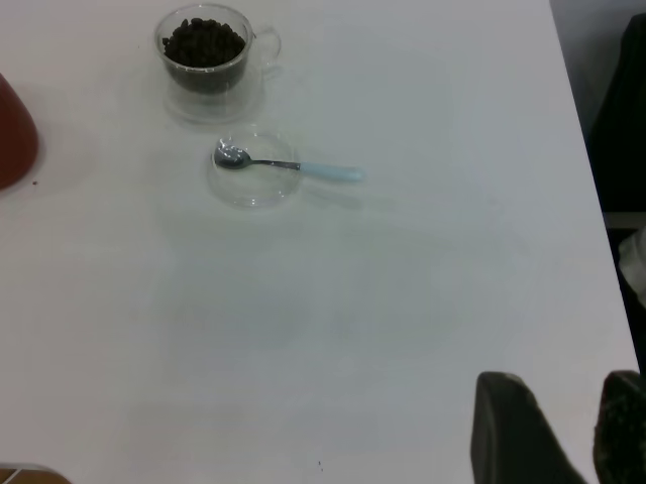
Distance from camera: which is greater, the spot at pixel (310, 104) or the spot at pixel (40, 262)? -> spot at pixel (310, 104)
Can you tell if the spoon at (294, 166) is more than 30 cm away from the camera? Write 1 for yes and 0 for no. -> 1
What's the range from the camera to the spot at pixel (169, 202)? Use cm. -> 54.1
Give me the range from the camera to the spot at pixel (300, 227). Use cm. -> 53.4
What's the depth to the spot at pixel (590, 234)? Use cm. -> 54.4
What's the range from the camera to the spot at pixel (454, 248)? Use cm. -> 53.1
